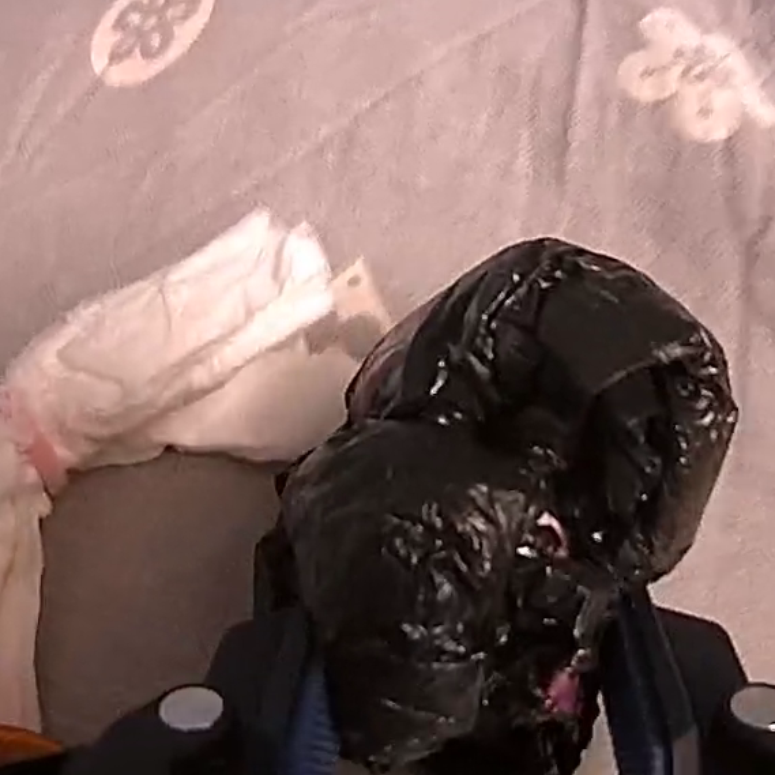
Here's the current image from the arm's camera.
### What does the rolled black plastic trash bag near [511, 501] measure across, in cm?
Around 4.7 centimeters across.

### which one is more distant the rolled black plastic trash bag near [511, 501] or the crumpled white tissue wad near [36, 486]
The crumpled white tissue wad is deeper.

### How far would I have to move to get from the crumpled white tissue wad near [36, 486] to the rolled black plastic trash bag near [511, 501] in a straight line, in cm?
My estimate is 9.7 centimeters.

